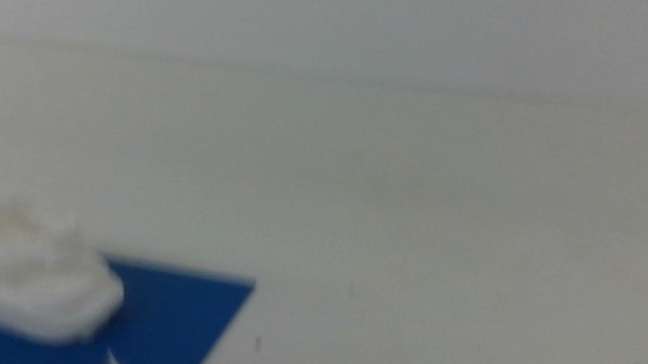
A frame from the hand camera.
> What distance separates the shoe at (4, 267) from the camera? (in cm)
I'd say 37.3 centimetres.
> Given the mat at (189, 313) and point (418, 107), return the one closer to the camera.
The mat at (189, 313) is the nearer one.
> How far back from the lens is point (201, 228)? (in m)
Depth: 0.461 metres.
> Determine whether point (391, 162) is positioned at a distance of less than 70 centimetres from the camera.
yes
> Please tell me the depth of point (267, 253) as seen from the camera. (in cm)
Looks like 43.7 centimetres.
